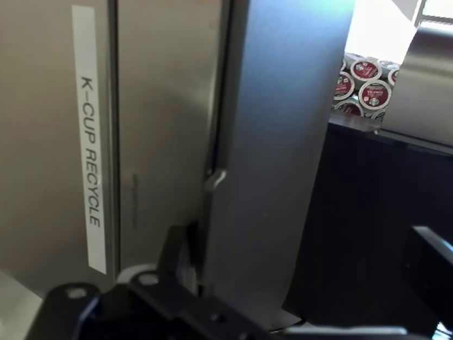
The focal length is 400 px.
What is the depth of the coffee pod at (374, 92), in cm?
66.7
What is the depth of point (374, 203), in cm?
40.8
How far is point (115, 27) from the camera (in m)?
0.141
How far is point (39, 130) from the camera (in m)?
0.186
